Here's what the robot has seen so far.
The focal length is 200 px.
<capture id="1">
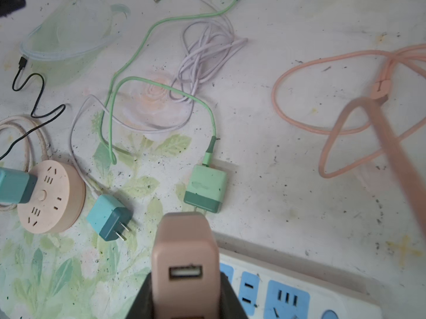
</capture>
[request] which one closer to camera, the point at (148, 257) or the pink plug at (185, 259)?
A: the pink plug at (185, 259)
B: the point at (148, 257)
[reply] A
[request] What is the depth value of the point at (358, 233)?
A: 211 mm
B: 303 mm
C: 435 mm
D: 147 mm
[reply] A
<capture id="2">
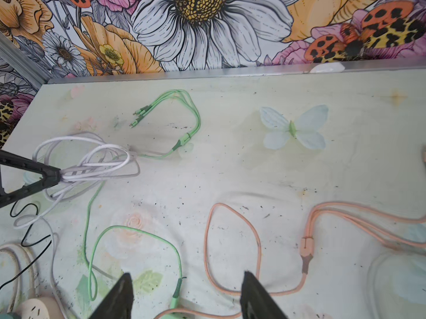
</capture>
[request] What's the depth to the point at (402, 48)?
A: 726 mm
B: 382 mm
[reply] B
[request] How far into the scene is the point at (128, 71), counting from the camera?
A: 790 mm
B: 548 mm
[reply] B
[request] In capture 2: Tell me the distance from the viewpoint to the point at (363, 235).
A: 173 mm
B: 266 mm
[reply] B
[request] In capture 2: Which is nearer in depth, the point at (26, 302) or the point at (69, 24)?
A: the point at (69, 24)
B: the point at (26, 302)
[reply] B
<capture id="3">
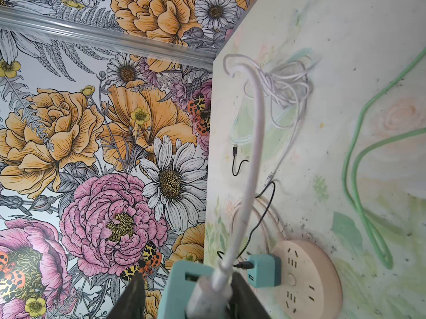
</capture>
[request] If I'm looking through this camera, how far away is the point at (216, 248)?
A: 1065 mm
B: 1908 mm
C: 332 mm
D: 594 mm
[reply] D
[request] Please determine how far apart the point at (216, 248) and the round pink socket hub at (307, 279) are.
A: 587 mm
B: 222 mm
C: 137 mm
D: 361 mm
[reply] D
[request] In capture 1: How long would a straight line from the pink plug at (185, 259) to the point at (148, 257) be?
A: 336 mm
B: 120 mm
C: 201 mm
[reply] C
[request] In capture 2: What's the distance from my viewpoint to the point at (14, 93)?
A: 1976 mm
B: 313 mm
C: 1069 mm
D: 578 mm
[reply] D
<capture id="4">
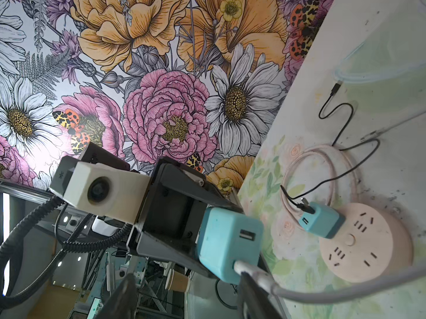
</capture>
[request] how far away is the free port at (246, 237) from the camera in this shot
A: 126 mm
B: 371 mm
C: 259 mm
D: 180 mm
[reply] A
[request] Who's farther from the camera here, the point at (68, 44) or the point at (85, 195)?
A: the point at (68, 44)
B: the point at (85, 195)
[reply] A
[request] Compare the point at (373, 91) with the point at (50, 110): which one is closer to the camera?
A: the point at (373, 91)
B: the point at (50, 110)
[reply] A
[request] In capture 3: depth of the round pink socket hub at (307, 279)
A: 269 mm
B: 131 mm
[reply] A
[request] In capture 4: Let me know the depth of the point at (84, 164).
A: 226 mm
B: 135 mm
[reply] B
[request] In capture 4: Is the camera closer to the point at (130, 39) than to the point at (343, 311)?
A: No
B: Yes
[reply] A
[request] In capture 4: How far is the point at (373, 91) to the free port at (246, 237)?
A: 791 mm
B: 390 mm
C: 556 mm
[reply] B
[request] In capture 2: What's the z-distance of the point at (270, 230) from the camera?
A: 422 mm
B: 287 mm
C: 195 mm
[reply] B
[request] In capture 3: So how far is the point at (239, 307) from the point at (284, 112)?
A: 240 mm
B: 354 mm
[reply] B
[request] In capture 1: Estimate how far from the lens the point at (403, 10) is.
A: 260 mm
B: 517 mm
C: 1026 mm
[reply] A
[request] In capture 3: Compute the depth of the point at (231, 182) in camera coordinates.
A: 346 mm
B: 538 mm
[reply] B
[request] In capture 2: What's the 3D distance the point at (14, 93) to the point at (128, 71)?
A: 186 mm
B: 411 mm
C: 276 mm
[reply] B
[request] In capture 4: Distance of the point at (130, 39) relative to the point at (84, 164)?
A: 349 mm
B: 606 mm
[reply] B
